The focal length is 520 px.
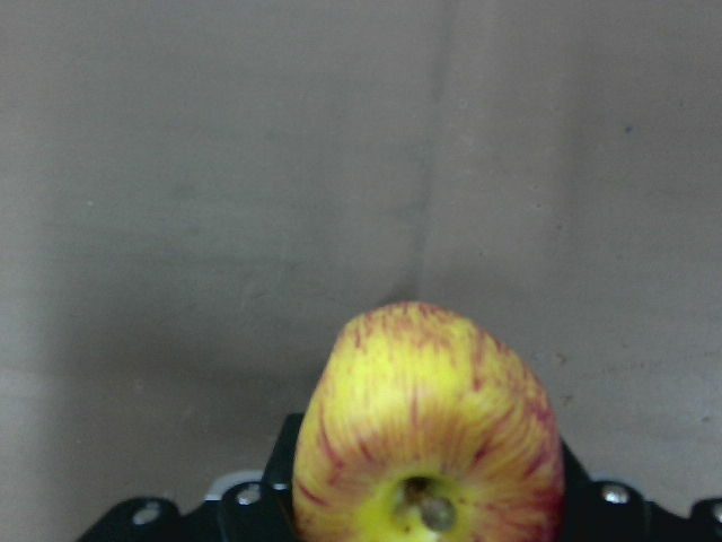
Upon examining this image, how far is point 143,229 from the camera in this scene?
6.59 inches

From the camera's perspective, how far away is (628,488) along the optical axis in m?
0.11

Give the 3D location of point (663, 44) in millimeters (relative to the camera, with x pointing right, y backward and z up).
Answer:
(95, -165, 72)

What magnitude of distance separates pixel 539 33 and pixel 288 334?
0.12 metres

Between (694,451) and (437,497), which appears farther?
(694,451)

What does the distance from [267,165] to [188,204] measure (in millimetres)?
28

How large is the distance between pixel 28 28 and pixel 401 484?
0.17 m

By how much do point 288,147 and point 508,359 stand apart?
0.09 meters

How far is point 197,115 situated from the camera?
165mm

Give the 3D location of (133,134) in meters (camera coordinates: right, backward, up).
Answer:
(-0.073, -0.165, 0.044)

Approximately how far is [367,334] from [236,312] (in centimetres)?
6.2

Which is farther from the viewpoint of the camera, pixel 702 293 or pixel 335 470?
pixel 702 293

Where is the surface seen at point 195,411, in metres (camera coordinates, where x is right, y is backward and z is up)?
(-0.056, -0.173, -0.046)

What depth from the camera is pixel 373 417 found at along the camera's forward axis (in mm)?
109

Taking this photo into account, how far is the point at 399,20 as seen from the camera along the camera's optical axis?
163 millimetres

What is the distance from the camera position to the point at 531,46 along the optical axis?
0.16 metres

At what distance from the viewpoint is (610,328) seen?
173 mm

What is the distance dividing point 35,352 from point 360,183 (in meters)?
0.12

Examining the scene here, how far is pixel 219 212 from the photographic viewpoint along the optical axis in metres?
0.17

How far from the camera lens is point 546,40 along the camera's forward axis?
0.539 feet

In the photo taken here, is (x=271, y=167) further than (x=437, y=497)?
Yes
